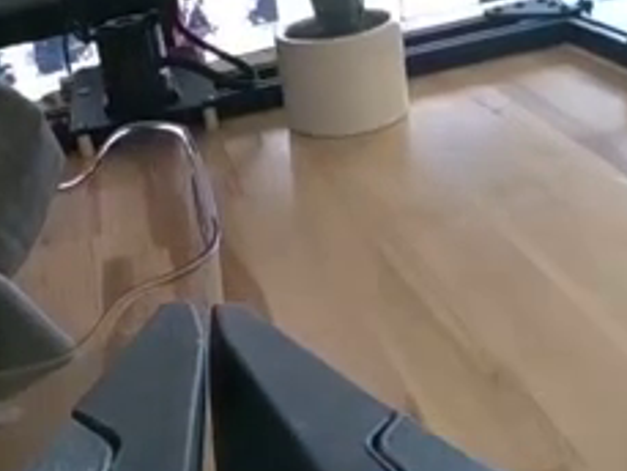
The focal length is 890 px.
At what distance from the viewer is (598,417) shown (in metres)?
0.375

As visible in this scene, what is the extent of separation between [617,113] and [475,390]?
0.327m

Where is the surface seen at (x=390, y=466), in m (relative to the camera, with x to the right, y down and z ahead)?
(0.005, 0.017, 0.070)

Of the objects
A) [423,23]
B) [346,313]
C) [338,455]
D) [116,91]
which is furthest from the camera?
[423,23]

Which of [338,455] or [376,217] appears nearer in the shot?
[338,455]

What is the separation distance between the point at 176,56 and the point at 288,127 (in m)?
0.135

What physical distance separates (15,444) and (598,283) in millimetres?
293

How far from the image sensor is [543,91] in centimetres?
71.6

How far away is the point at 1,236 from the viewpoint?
337mm

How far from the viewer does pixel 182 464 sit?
0.219 ft

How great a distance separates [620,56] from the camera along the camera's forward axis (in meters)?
0.750

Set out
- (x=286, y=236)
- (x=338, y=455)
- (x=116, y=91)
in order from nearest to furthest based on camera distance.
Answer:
1. (x=338, y=455)
2. (x=286, y=236)
3. (x=116, y=91)

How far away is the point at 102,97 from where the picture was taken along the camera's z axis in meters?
0.789

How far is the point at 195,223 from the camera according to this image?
1.885 feet

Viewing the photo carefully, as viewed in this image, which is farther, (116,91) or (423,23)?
(423,23)

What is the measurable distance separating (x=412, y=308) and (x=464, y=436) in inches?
3.88

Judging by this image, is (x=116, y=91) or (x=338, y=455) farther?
(x=116, y=91)

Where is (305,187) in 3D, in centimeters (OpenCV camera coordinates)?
(-0.8, -3.3, 60.6)

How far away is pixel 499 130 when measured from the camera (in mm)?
659

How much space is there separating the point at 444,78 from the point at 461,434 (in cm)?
46.1

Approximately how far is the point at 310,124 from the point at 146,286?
24.2 cm

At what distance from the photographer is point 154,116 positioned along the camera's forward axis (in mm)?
754

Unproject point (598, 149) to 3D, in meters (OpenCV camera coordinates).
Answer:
(0.175, -0.056, 0.607)
